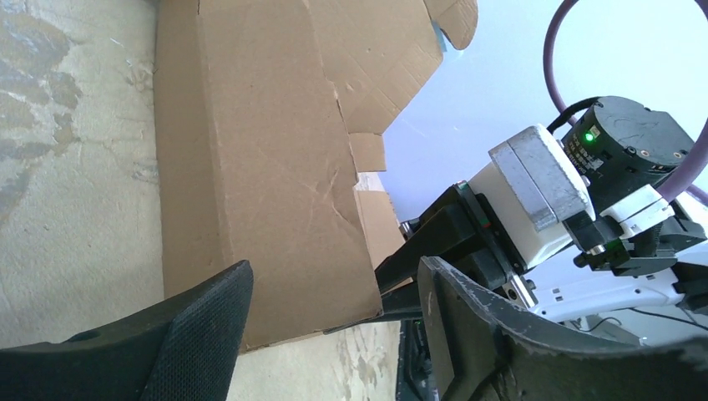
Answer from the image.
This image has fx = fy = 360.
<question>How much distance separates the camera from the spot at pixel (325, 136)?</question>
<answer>Estimated at 19.8 cm.</answer>
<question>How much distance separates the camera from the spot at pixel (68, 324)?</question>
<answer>Estimated at 14.4 cm.</answer>
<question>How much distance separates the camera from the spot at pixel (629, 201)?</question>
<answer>Estimated at 20.5 cm.</answer>
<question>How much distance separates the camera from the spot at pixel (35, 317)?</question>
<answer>Estimated at 13.6 cm.</answer>
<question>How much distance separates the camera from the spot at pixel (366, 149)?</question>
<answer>Estimated at 46.6 cm.</answer>
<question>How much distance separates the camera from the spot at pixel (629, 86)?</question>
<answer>Estimated at 62.9 cm.</answer>
